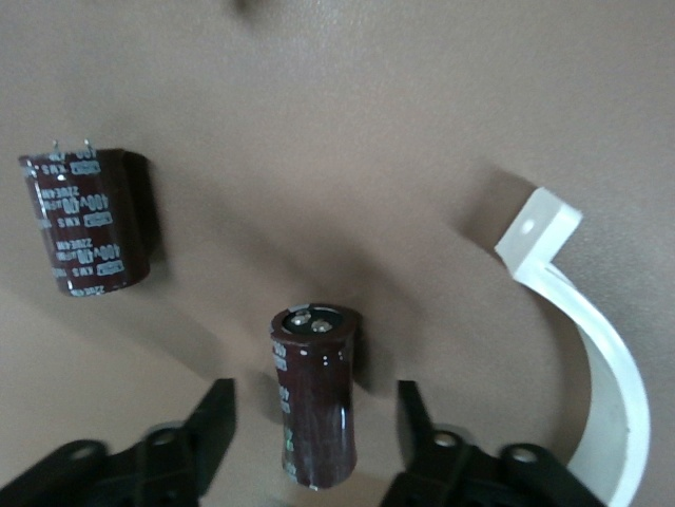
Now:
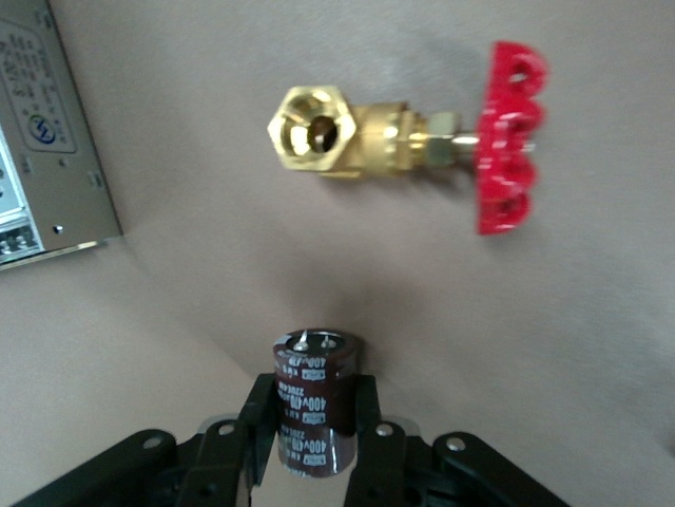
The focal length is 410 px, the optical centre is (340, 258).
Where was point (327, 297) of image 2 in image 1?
[86, 112]
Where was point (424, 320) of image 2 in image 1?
[192, 122]
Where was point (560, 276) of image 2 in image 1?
[319, 44]
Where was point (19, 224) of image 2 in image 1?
out of view
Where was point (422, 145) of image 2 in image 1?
out of view
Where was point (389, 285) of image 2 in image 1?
[147, 86]
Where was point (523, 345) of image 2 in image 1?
[298, 135]
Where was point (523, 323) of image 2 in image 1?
[293, 108]
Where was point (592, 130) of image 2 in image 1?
out of view
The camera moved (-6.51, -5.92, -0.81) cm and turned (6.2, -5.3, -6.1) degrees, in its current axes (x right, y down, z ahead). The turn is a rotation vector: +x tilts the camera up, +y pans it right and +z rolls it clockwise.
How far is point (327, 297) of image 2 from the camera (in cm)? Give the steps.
In image 1: (86, 112)
Lens distortion: small
Without the rotation = (86, 112) rotated by (-6.2, 5.3, 6.1) degrees = (156, 144)
Parallax in x = 156 - 327 = -171 px
Pixels from centre = 156 - 340 = -184 px
Depth = (focal length * move right - pixels from centre * move ahead) / parallax = (410 * (-6.51) - (-184) * (-0.81)) / (-171) = (-2669.1 - 149.04) / (-171) = -2818.14 / (-171) = 16.5 cm
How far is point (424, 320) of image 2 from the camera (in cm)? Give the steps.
In image 1: (192, 122)
Lens distortion: small
Without the rotation = (192, 122) rotated by (-6.2, 5.3, 6.1) degrees = (249, 161)
Parallax in x = 249 - 424 = -175 px
Pixels from centre = 249 - 340 = -91 px
Depth = (focal length * move right - pixels from centre * move ahead) / parallax = (410 * (-6.51) - (-91) * (-0.81)) / (-175) = (-2669.1 - 73.71) / (-175) = -2742.81 / (-175) = 15.7 cm
